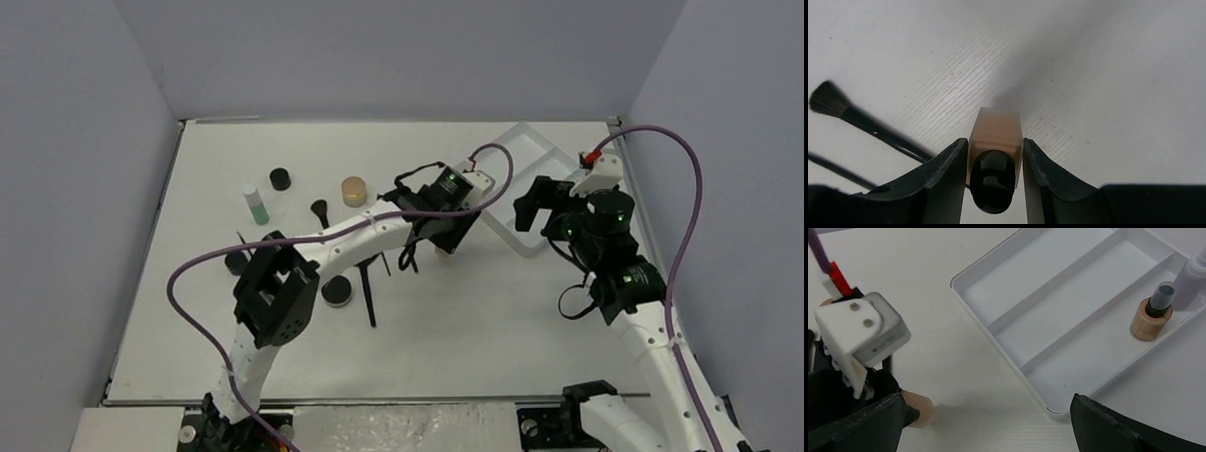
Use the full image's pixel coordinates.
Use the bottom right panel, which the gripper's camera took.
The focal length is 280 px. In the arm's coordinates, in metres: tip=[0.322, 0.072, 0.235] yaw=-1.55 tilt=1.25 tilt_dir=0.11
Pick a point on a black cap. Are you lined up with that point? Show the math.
Black cap: at (1162, 296)
Spot straight below the gripper: (1033, 442)
Offset right in the picture ≈ 0.153 m
Offset up in the picture ≈ 0.135 m
Picture right, in the arm's axes = (cos(yaw), sin(yaw)) = (cos(-1.55), sin(-1.55)) = (0.021, -1.000)
Picture up, in the arm's axes = (-sin(yaw), cos(yaw)) = (1.000, 0.021)
Move = offset right × picture right + offset up × picture up = 0.153 × (0.021, -1.000) + 0.135 × (1.000, 0.021) = (0.138, -0.150) m
New position = tip + move = (0.322, 0.072) + (0.138, -0.150) = (0.460, -0.078) m
Distance to move = √(0.138² + (-0.150)²) = 0.204 m
Lined up (within 0.02 m)? 0.204 ≥ 0.02, so no
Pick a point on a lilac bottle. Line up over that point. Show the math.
Lilac bottle: at (1196, 277)
Spot straight below the gripper: (1033, 442)
Offset right in the picture ≈ 0.198 m
Offset up in the picture ≈ 0.165 m
Picture right, in the arm's axes = (cos(yaw), sin(yaw)) = (cos(-1.55), sin(-1.55)) = (0.021, -1.000)
Picture up, in the arm's axes = (-sin(yaw), cos(yaw)) = (1.000, 0.021)
Move = offset right × picture right + offset up × picture up = 0.198 × (0.021, -1.000) + 0.165 × (1.000, 0.021) = (0.169, -0.195) m
New position = tip + move = (0.322, 0.072) + (0.169, -0.195) = (0.491, -0.123) m
Distance to move = √(0.169² + (-0.195)²) = 0.258 m
Lined up before moving (within 0.02 m)? 0.258 ≥ 0.02, so no
